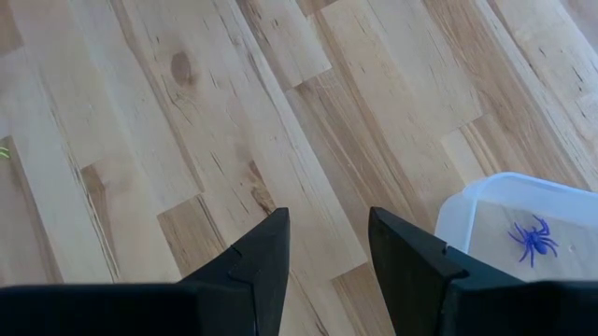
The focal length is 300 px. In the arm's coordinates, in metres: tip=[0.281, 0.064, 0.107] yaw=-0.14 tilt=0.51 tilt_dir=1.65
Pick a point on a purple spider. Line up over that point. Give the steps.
Purple spider: at (536, 241)
Spot straight below the gripper: (339, 214)
Error right in the picture ≈ 0.138 m
Error up in the picture ≈ -0.019 m
Picture right, in the arm's axes = (cos(yaw), sin(yaw)) = (cos(-0.14), sin(-0.14)) = (0.990, -0.140)
Picture up, in the arm's axes = (-sin(yaw), cos(yaw)) = (0.140, 0.990)
Move = error right × picture right + error up × picture up = 0.138 × (0.990, -0.140) + (-0.019) × (0.140, 0.990) = (0.134, -0.038) m
New position = tip + move = (0.281, 0.064) + (0.134, -0.038) = (0.415, 0.026) m
Distance to move = √(0.134² + (-0.038)²) = 0.139 m
Lined up to begin with (within 0.02 m)? 0.139 ≥ 0.02, so no
